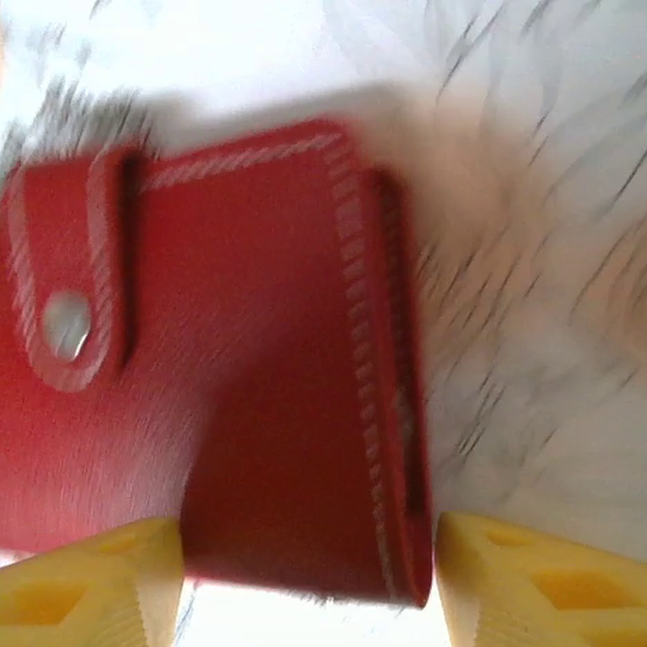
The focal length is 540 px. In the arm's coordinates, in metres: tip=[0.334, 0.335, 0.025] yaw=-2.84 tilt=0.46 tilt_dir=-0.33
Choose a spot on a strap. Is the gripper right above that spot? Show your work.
Strap: at (77, 264)
Going straight down, the gripper lands at: (309, 539)
Gap right in the image ≈ -0.038 m
Gap up in the image ≈ 0.049 m
Image right, in the arm's axes = (cos(yaw), sin(yaw)) = (cos(-2.84), sin(-2.84)) = (-0.955, -0.297)
Image up, in the arm's axes = (-sin(yaw), cos(yaw)) = (0.297, -0.955)
Move = gap right × image right + gap up × image up = -0.038 × (-0.955, -0.297) + 0.049 × (0.297, -0.955) = (0.051, -0.036) m
Goal = tip + move = (0.334, 0.335) + (0.051, -0.036) = (0.385, 0.299) m
Length of the move = √(0.051² + (-0.036)²) = 0.062 m
Lined up (within 0.02 m)? 0.062 ≥ 0.02, so no
